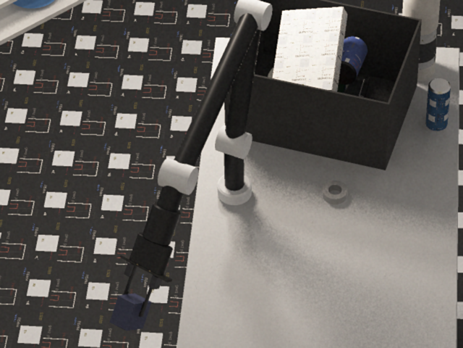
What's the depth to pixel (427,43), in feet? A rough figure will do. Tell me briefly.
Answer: Roughly 16 ft from the viewpoint.
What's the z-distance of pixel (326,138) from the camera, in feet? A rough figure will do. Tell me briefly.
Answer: 16 ft.
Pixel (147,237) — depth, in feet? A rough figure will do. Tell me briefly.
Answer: 14 ft or so.
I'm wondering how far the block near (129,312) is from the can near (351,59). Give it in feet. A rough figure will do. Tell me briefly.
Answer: roughly 3 ft
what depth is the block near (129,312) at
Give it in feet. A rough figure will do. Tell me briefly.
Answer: It's roughly 14 ft from the lens.
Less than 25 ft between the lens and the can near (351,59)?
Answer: yep
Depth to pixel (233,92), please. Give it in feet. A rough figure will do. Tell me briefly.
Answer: Pixel (233,92) sits about 15 ft away.
